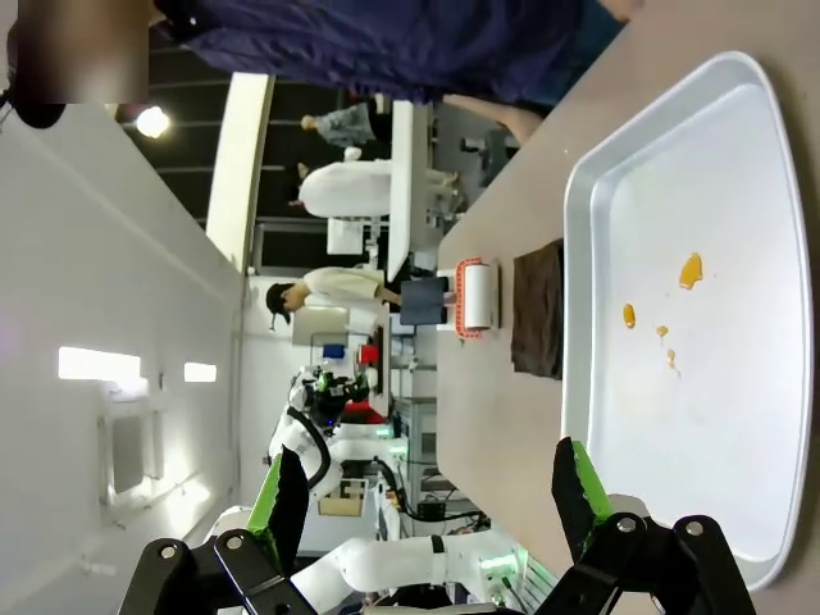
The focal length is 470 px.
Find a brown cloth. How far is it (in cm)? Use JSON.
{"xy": [536, 349], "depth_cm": 59.2}
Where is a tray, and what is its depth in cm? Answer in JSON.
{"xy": [701, 434], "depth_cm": 29.2}
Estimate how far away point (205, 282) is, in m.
4.66
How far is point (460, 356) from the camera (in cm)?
100.6
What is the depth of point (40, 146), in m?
1.66
